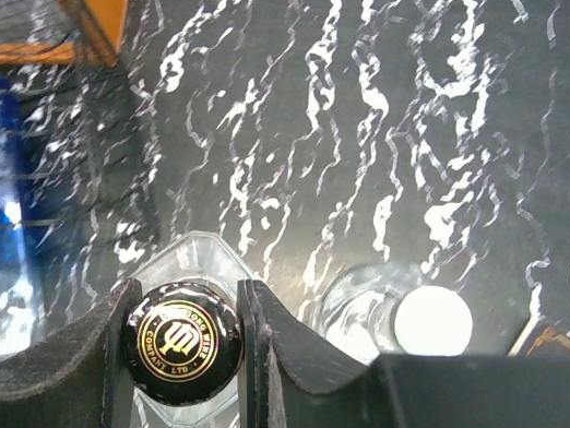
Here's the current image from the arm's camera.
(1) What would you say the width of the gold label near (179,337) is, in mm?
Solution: 18
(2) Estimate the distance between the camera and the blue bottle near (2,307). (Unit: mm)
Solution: 413
